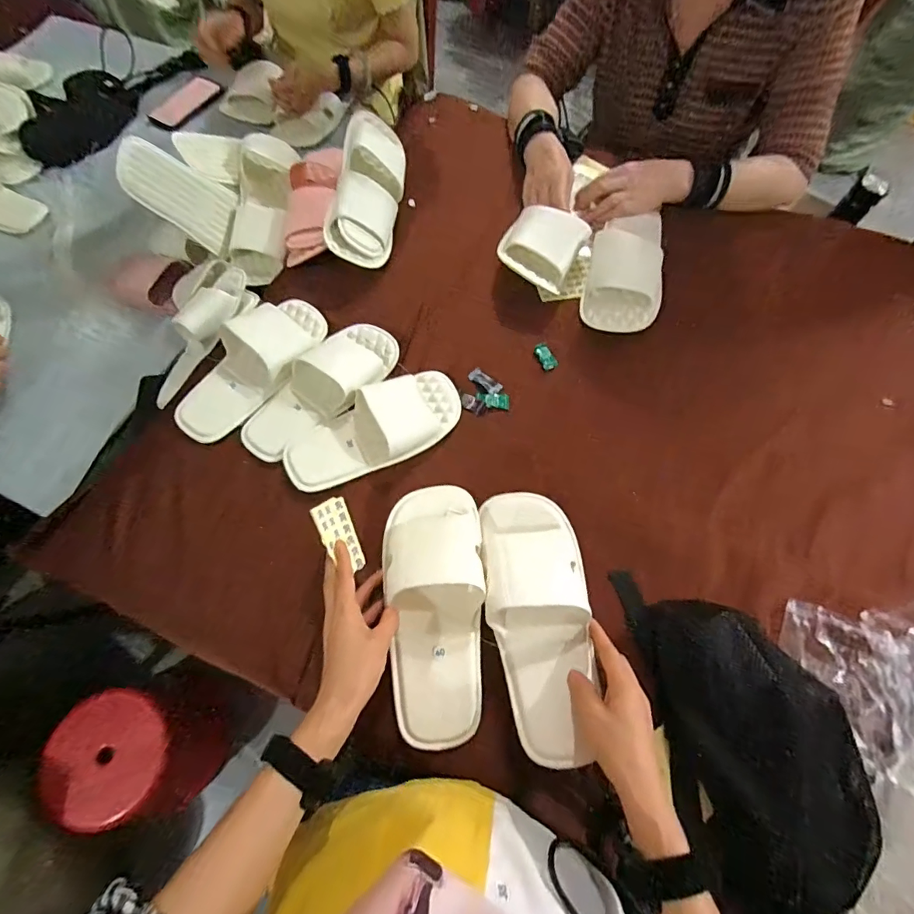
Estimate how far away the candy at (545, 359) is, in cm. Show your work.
Edge pixels: (536, 344), (553, 370)
Physical size parallel to the image plane: about 4.3 cm
Apparent size = sqrt((553 - 536)^2 + (370 - 344)^2) = 31 px
Focal length: about 460 px
Depth = focal length * physical size / apparent size = 460 * 4.3 / 31 = 63.8 cm
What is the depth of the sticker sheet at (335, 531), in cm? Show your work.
Edge pixels: (326, 499), (354, 572)
Physical size parallel to the image plane: about 8.6 cm
Apparent size = sqrt((354 - 326)^2 + (572 - 499)^2) = 78 px
Depth = focal length * physical size / apparent size = 460 * 8.6 / 78 = 50.7 cm
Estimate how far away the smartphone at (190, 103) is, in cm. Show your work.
Edge pixels: (156, 125), (213, 80)
Physical size parallel to the image plane: about 15.9 cm
Apparent size = sqrt((213 - 156)^2 + (125 - 80)^2) = 73 px
Depth = focal length * physical size / apparent size = 460 * 15.9 / 73 = 100.2 cm
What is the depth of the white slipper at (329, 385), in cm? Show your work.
Edge pixels: (246, 449), (387, 332)
Physical size parallel to the image plane: about 24.4 cm
Apparent size = sqrt((387 - 246)^2 + (449 - 332)^2) = 183 px
Depth = focal length * physical size / apparent size = 460 * 24.4 / 183 = 61.3 cm
